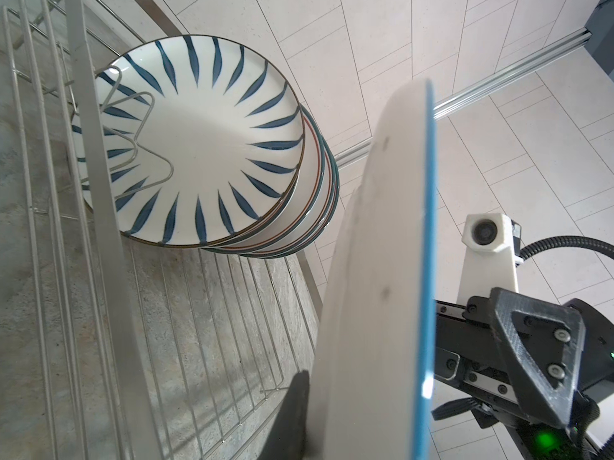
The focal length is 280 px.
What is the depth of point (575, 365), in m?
0.17
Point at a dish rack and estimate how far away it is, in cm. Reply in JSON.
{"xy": [178, 335], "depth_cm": 29.2}
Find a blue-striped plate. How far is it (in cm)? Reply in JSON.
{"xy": [223, 125], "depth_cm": 26.8}
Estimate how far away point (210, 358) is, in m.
0.32
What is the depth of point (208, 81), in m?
0.28
